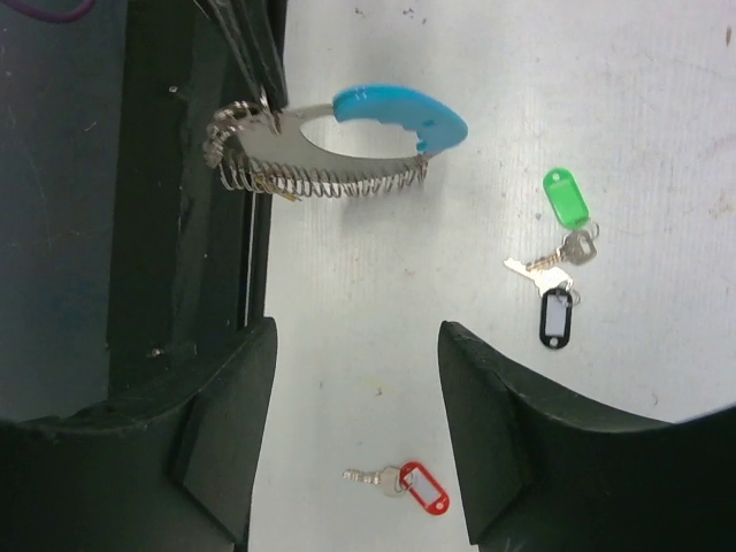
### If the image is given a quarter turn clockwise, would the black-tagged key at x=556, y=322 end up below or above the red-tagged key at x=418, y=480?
Below

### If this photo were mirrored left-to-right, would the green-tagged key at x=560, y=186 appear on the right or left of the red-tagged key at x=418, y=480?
Left

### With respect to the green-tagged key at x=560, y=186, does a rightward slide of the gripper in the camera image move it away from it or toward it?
Toward it

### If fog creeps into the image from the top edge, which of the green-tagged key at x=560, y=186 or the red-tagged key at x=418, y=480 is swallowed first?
The green-tagged key

